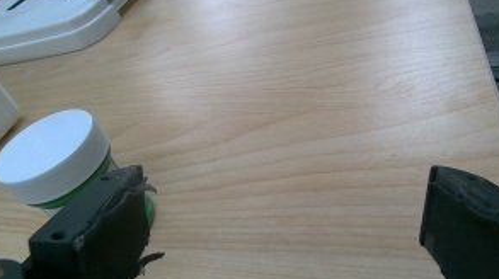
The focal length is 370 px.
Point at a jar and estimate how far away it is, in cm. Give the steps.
Position in the image: (55, 162)
Endpoints: (9, 192), (96, 123)
Size in pixels = sqrt((96 - 9)^2 + (192 - 123)^2) = 111 px
Real size: about 3.8 cm
Distance = focal length * real size / size in pixels = 370 * 3.8 / 111 = 12.7 cm
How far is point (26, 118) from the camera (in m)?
0.282
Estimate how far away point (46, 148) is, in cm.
13.5
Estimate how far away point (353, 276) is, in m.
0.126
